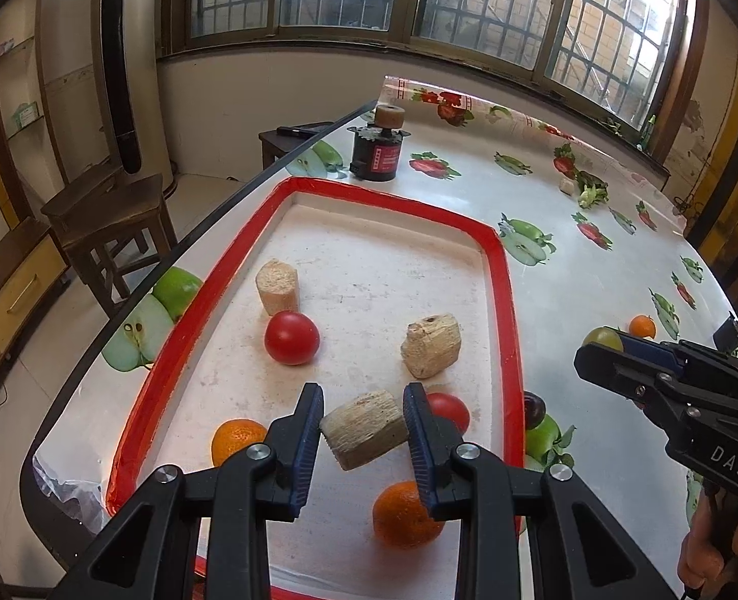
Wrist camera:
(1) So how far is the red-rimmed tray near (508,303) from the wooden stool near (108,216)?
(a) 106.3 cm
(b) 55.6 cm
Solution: a
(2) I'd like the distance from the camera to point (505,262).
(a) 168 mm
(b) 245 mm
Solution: b
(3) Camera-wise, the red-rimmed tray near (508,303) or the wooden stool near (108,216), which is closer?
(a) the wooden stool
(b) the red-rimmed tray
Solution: b
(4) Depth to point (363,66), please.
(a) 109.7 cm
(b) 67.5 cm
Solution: a
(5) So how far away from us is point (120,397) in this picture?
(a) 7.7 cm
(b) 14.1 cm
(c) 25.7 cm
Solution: b
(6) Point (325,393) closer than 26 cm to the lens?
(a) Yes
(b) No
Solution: a
